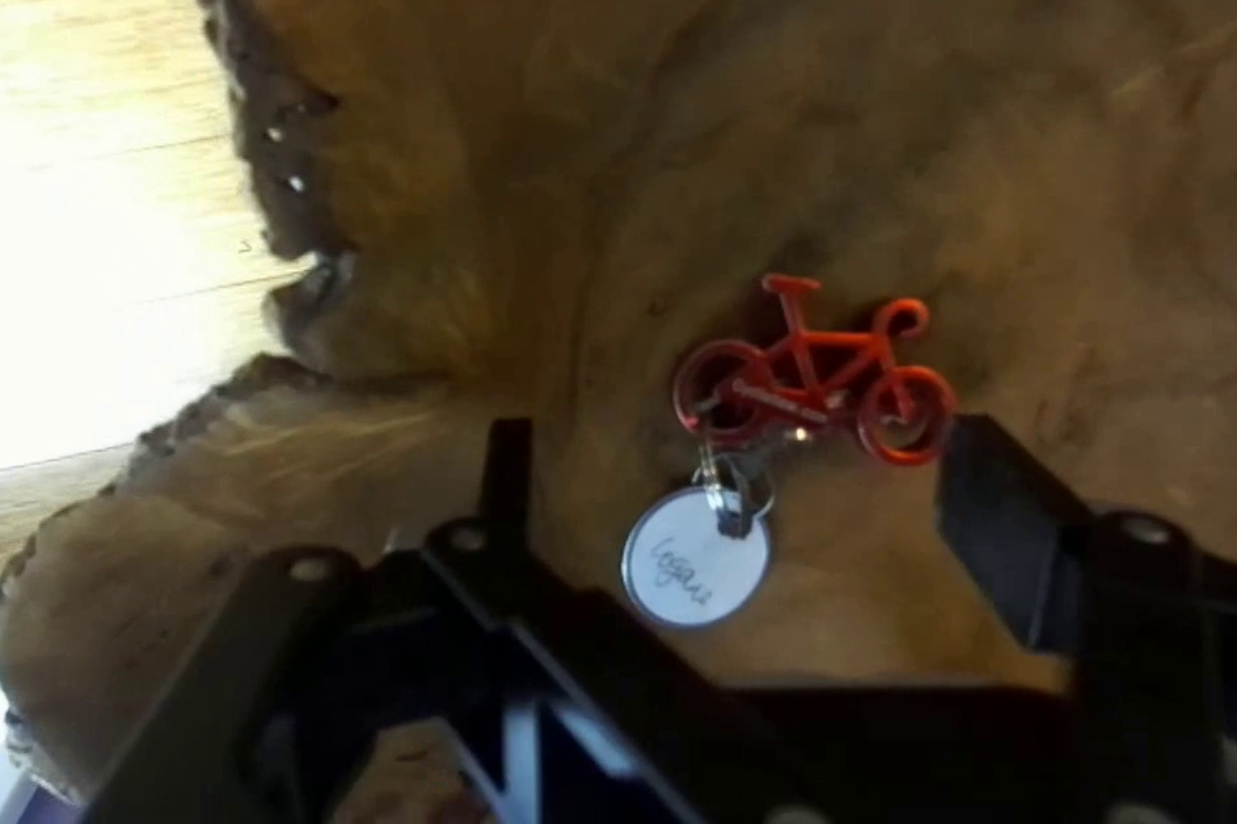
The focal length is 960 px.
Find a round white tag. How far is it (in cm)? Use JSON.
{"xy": [695, 570], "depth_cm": 19.6}
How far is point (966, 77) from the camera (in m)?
0.181
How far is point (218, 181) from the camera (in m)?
0.932
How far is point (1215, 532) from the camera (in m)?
0.192
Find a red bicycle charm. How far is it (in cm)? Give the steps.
Location: (737, 393)
Edge pixels: (689, 355), (944, 379)
Apparent size = sqrt((944 - 689)^2 + (379 - 355)^2) = 256 px
True size ≈ 5.0 cm
Depth = focal length * true size / apparent size = 960 * 5.0 / 256 = 18.8 cm
